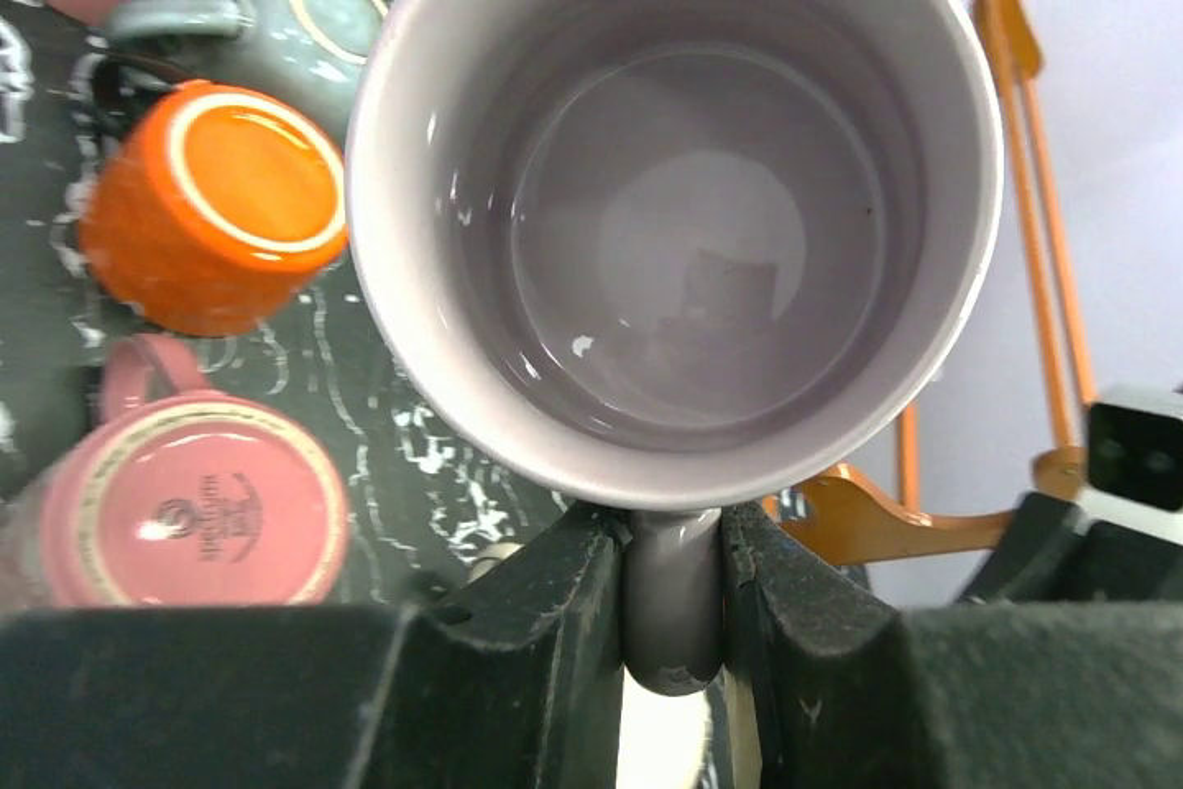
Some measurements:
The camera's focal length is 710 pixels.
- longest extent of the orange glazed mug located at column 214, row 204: 11 cm
